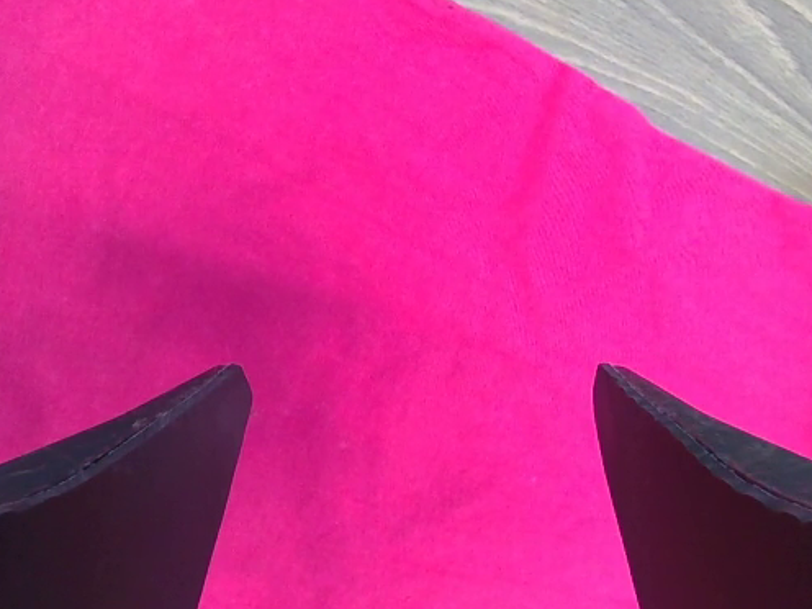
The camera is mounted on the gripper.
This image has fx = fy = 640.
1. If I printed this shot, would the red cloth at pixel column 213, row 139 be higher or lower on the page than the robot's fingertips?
Higher
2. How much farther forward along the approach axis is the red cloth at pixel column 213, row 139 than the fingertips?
Approximately 8.2 cm
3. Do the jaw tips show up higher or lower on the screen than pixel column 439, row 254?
Lower
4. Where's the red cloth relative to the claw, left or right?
Left
